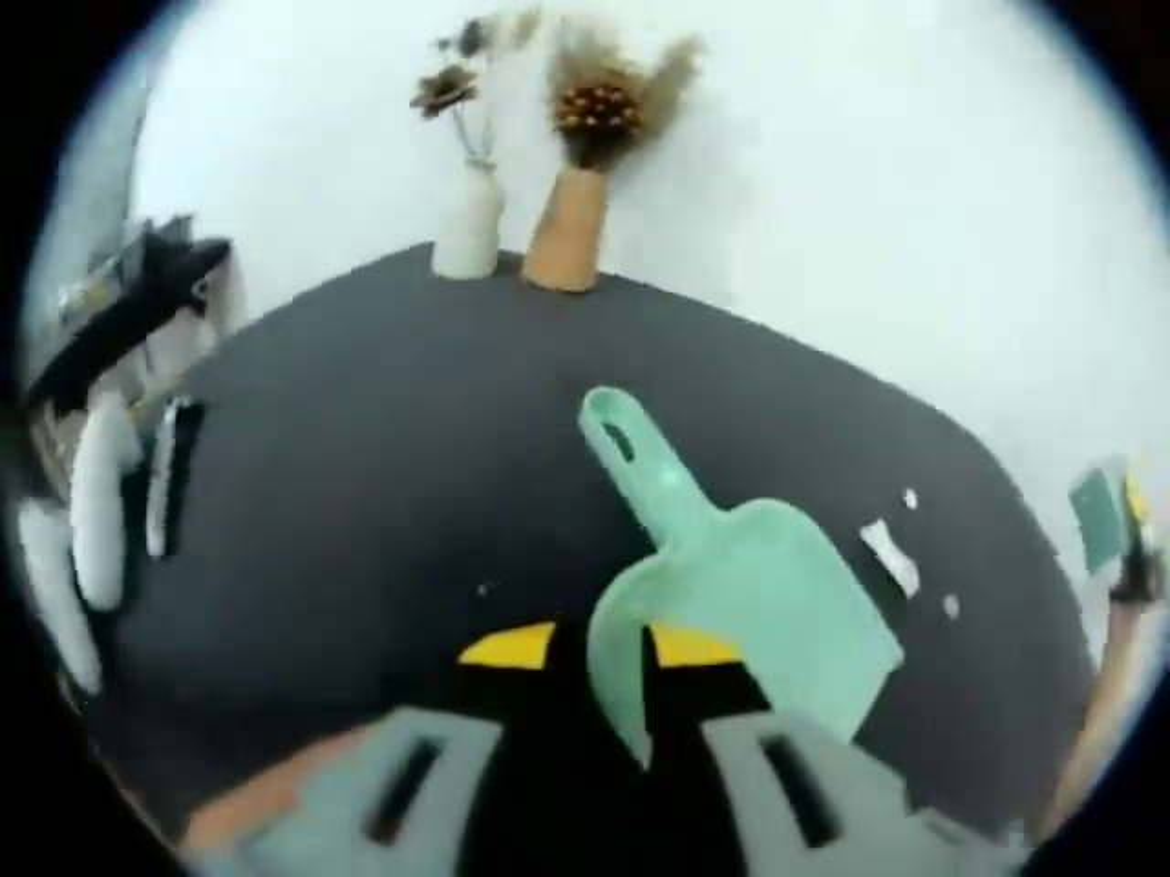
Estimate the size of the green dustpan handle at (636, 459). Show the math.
True size: about 7.7 cm
Edges: (588, 393), (693, 536)
Size in pixels = sqrt((693 - 588)^2 + (536 - 393)^2) = 177 px
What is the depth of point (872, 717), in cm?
11.1
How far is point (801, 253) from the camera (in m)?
0.46
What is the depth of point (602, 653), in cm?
10.3
